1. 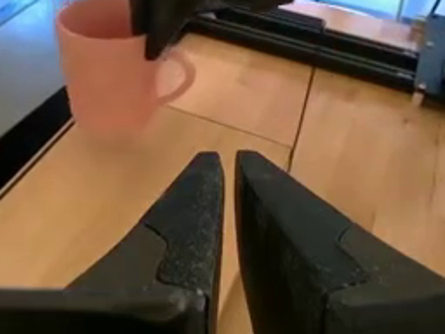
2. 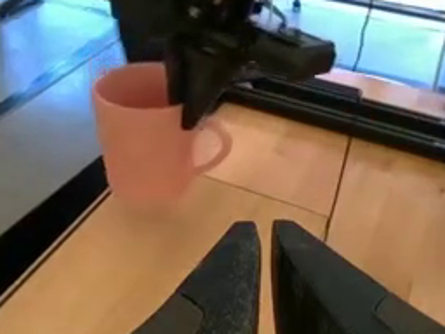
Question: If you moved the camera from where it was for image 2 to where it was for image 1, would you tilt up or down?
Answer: down

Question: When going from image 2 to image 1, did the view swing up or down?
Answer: down

